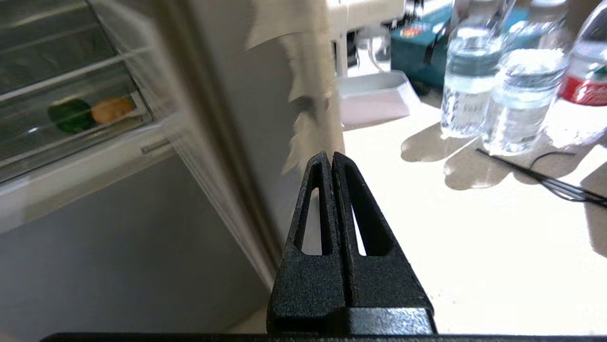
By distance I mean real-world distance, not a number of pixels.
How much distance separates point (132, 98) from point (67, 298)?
51.8 cm

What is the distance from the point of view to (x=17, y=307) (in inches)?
27.77

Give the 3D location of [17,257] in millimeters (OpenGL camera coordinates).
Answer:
(-617, -182, -654)

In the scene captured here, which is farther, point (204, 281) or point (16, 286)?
point (204, 281)

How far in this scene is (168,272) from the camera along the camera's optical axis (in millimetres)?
878

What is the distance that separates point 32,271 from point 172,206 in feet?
1.049

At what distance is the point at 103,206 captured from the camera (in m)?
0.694

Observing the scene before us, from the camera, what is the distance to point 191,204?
81.1cm

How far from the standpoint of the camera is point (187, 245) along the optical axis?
0.865 meters

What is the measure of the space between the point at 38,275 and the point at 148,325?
1.177 ft

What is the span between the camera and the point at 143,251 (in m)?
0.802

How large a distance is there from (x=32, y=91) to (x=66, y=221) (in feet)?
0.903

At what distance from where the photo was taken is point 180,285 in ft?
3.029

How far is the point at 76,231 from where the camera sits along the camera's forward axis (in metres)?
0.689

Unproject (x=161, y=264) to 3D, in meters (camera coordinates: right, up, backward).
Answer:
(-0.402, -0.256, -0.853)

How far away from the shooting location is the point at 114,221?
2.375 feet

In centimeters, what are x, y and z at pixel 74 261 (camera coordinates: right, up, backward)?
(-54.6, -21.0, -72.0)

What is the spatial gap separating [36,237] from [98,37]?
17.44 inches

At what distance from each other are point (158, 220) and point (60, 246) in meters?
0.205
